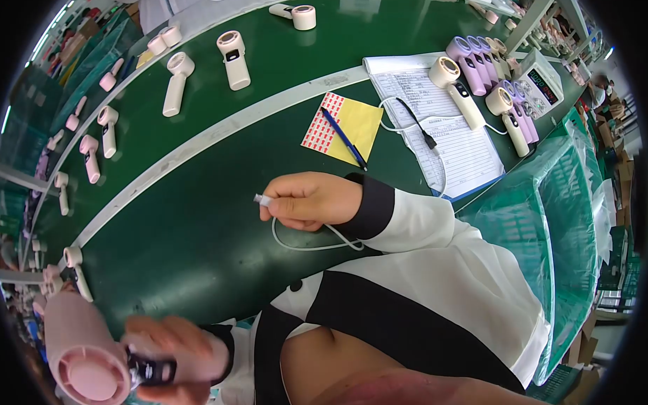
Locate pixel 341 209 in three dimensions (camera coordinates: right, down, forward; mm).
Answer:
(17, 7, 216)

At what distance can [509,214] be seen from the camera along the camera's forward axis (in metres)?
0.36

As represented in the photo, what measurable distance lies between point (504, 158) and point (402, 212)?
339 mm

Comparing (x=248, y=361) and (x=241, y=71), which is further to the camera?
(x=241, y=71)

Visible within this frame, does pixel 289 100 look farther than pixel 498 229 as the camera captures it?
No

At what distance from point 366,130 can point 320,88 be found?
0.402 ft

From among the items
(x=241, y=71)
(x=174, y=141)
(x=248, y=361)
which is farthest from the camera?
(x=174, y=141)

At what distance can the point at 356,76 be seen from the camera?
373mm

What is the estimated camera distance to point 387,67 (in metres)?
0.37

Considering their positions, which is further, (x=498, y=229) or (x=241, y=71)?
(x=498, y=229)

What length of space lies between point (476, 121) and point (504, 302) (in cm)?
38.3

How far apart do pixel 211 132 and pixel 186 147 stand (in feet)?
0.20

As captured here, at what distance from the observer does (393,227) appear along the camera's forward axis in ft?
0.80

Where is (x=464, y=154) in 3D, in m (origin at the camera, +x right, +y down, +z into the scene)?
(0.271, -0.093, 0.344)

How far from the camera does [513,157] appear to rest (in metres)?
0.35

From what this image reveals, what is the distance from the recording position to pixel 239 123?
1.155 ft

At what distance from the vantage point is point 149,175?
0.33 meters

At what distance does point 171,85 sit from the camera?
34.4 cm

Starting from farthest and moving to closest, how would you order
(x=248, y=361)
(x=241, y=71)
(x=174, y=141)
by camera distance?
(x=174, y=141), (x=241, y=71), (x=248, y=361)

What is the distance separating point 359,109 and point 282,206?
0.24m

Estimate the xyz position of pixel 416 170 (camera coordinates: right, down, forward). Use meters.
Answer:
(0.157, -0.054, 0.339)

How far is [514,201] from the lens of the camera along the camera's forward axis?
337 millimetres

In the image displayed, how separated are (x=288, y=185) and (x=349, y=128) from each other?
185 millimetres
